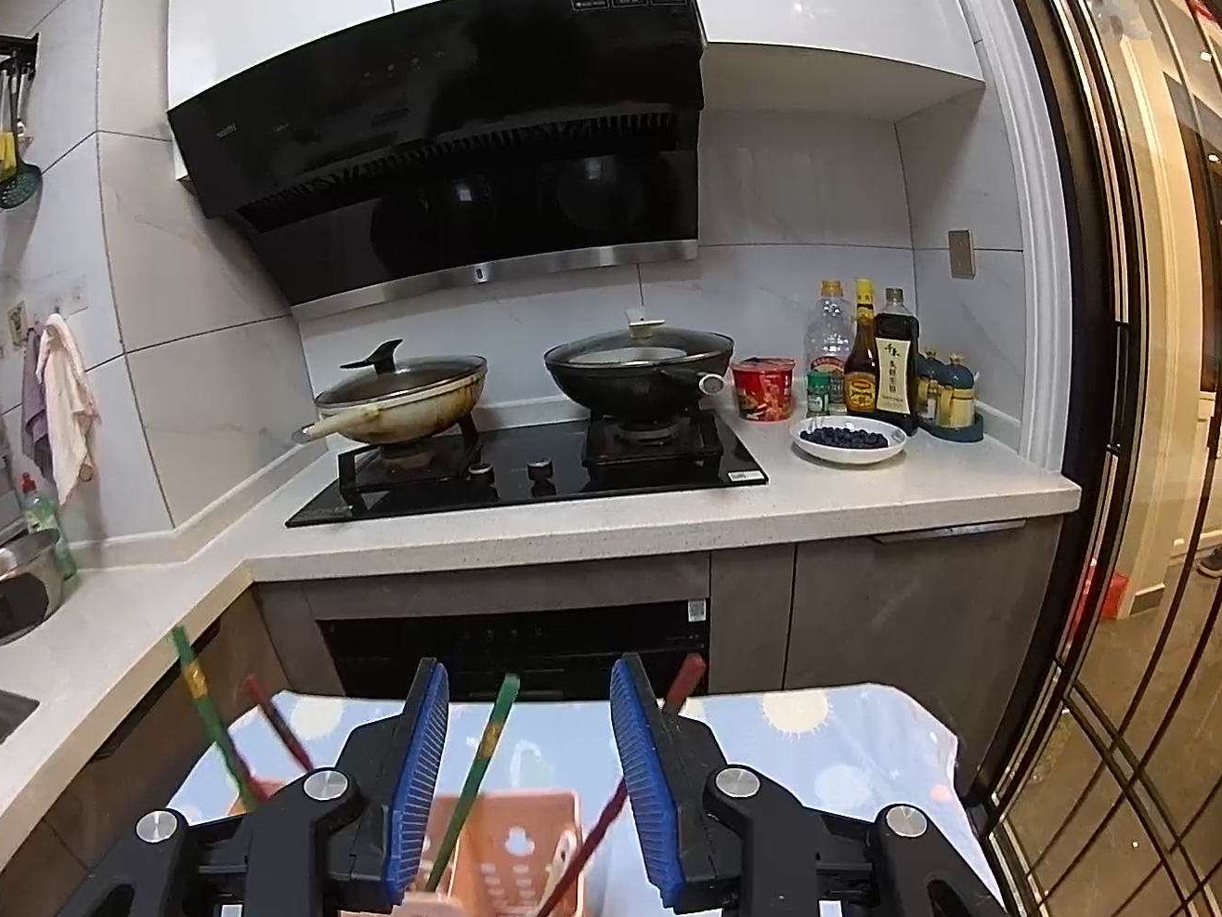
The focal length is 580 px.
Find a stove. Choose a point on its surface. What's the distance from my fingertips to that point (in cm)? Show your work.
Where the fingertips would meet: pixel (533, 692), depth ≈ 12.9 cm
Stove: pixel (573, 460), depth ≈ 96.1 cm
Ahead = object depth - fingertip depth = 96.1 - 12.9 = 83.2 cm
Right of the fingertips ≈ 7.4 cm
Down from the fingertips ≈ -15.9 cm
Total distance = √(ahead² + right² + down²) = √(83.2² + 7.4² + (-15.9)²) = 85.0 cm
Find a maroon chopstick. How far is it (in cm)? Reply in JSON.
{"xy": [692, 670], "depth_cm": 23.8}
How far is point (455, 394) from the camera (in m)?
0.938
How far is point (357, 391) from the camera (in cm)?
93.0
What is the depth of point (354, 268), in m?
1.076
